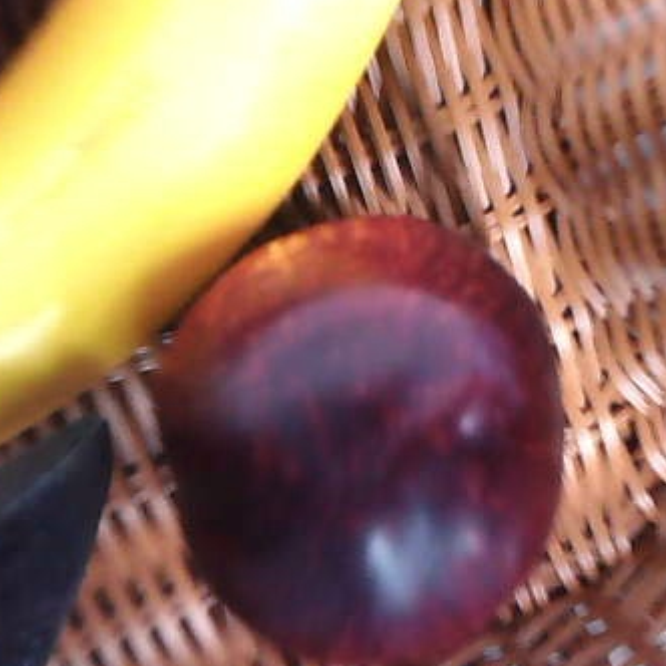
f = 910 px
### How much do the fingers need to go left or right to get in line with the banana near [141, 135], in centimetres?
left by 3.9 cm

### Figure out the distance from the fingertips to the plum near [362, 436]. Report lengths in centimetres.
1.6 cm

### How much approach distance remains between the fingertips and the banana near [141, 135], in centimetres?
1.1 cm

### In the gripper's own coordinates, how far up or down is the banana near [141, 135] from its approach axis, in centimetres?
up by 3.9 cm

